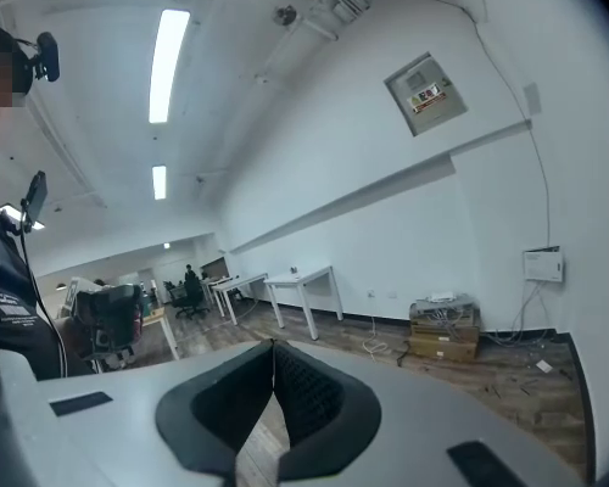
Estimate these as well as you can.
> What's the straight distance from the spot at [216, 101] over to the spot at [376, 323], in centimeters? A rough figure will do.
approx. 362 centimeters
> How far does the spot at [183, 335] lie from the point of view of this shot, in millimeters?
approx. 3115 millimeters
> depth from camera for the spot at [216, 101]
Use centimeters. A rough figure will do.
approx. 205 centimeters
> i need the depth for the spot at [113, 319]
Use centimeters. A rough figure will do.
approx. 19 centimeters
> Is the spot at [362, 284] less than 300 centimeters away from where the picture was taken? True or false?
true
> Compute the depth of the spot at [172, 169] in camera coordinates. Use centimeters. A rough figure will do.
approx. 305 centimeters
